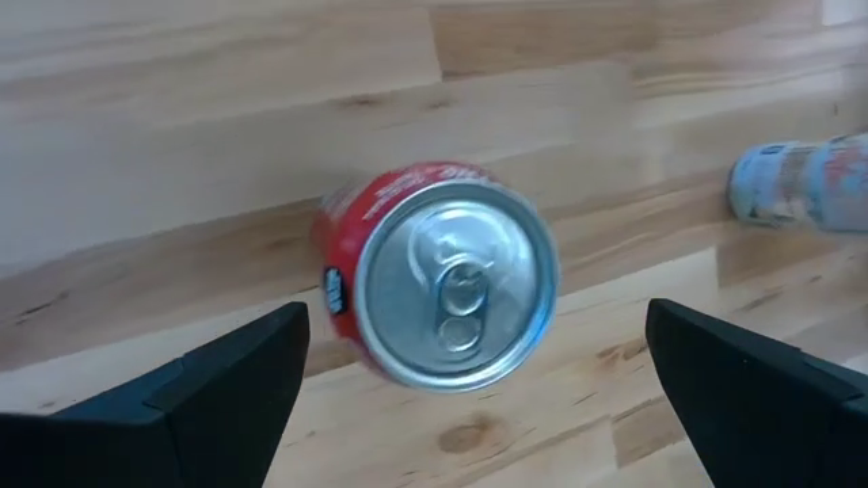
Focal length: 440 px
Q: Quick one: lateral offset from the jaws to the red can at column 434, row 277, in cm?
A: 1.1 to the left
